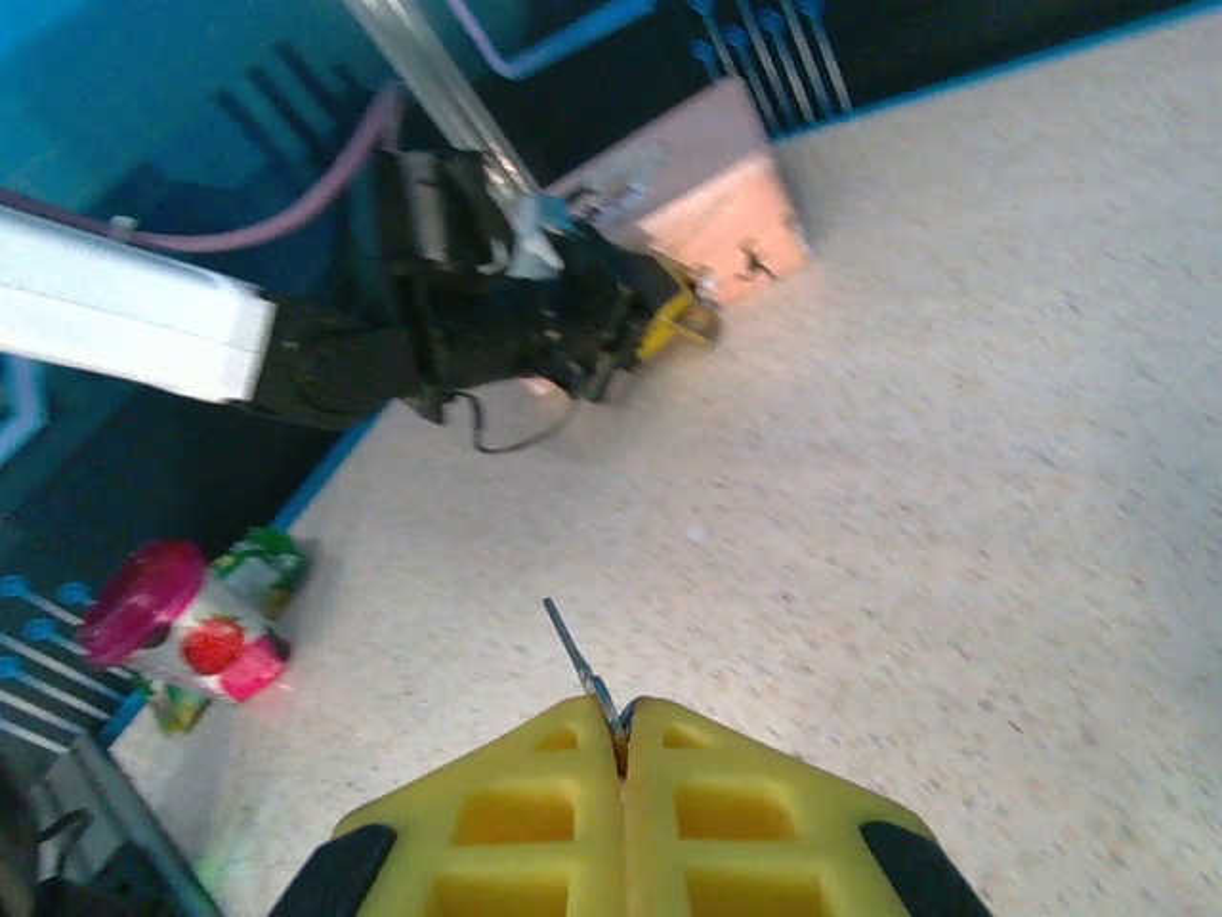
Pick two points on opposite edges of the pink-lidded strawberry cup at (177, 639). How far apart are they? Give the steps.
Real span ≈ 11.9 cm
Endpoints: (116, 576), (237, 700)
Span in pixels = sqrt((237 - 116)^2 + (700 - 576)^2) = 173 px
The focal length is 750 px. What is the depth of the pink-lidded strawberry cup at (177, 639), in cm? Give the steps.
Depth = focal length * real span / span in pixels = 750 * 11.9 / 173 = 51.6 cm
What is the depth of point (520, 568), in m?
0.463
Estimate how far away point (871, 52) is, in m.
0.616
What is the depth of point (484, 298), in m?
0.403
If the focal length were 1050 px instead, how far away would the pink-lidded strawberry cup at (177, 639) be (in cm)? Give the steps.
Depth = focal length * real span / span in pixels = 1050 * 11.9 / 173 = 72.2 cm
